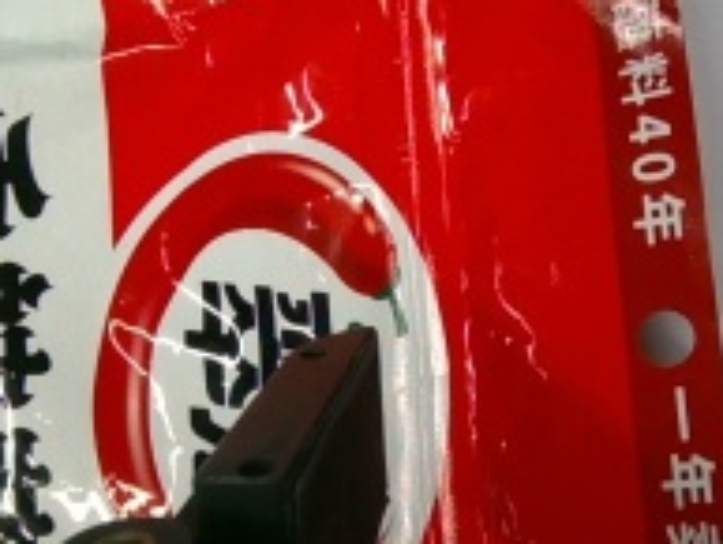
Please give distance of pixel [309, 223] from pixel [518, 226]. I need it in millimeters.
Close to 37 millimeters.

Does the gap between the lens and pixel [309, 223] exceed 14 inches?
No.

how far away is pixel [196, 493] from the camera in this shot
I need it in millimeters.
Looks like 69 millimeters.

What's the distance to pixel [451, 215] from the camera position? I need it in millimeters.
Depth: 127 millimeters.

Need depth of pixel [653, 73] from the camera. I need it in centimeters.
Somewhere near 11.4 centimeters.

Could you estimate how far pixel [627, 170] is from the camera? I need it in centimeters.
Roughly 11.4 centimeters.

